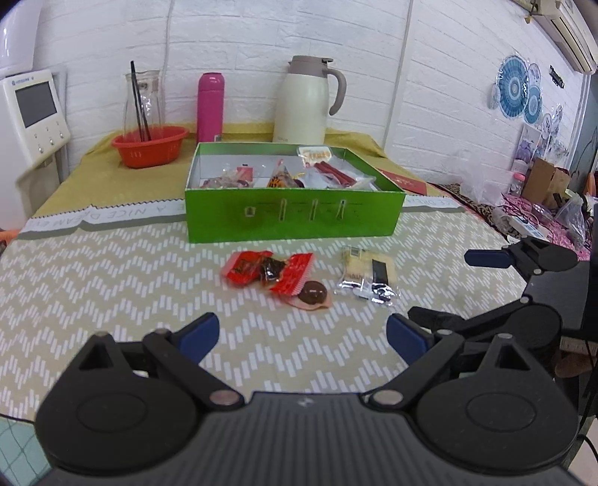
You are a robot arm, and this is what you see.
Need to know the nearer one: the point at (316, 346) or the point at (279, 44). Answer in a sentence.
Of the two, the point at (316, 346) and the point at (279, 44), the one nearest the camera is the point at (316, 346).
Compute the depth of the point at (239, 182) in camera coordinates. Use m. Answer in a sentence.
The picture puts the point at (239, 182) at a depth of 0.356 meters.
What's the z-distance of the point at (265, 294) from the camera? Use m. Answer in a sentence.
The camera's distance to the point at (265, 294) comes out to 0.260 meters.
